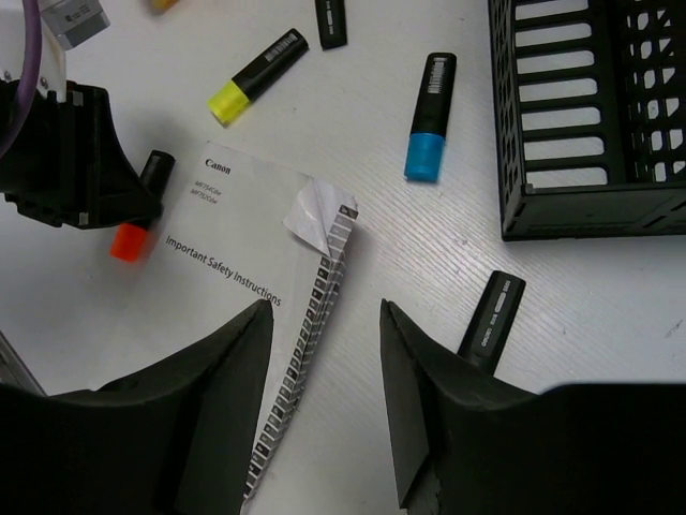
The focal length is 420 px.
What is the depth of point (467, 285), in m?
0.30
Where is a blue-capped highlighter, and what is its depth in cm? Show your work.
Pixel: (429, 119)
Endpoints: (414, 114), (447, 120)
Size in the image = sqrt((447 - 414)**2 + (120 - 114)**2) = 34 px
True size ~ 2.6 cm
Distance = focal length * true size / size in the image = 420 * 2.6 / 34 = 32.1 cm
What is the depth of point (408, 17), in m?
0.36
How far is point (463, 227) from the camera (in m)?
0.31
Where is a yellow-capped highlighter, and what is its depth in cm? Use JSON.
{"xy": [258, 75], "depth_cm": 37.0}
